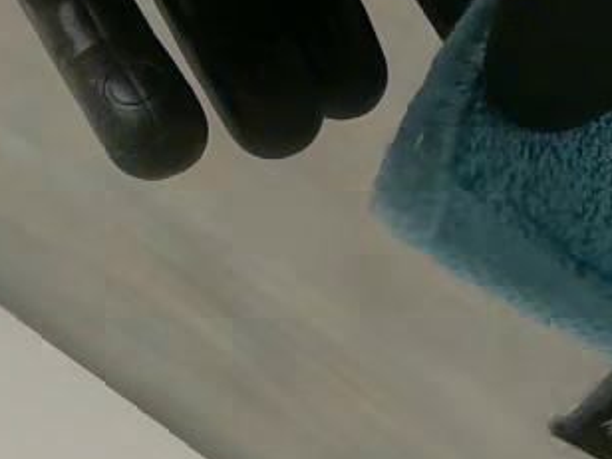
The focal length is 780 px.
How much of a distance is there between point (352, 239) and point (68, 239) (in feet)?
0.716

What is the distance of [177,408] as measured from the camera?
0.627m

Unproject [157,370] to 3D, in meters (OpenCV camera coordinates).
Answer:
(-0.114, 0.109, 0.630)

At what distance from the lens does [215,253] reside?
0.610m

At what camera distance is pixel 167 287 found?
617 millimetres

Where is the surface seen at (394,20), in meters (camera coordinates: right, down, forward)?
(0.066, -0.156, 0.568)

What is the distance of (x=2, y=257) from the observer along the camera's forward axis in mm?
622

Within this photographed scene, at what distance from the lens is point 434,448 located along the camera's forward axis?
62.6 centimetres

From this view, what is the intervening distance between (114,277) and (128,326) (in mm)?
41

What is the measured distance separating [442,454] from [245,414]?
0.520ft

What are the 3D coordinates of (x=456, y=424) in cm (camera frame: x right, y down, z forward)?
(11.9, 15.3, 62.1)

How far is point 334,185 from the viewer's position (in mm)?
593

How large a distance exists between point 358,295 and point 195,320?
0.420 feet

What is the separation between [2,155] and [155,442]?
24.3cm

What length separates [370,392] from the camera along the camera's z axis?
2.037 ft

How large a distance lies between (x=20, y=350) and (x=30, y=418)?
0.178ft

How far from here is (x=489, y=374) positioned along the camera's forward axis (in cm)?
61.2

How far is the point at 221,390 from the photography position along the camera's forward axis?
0.629 meters
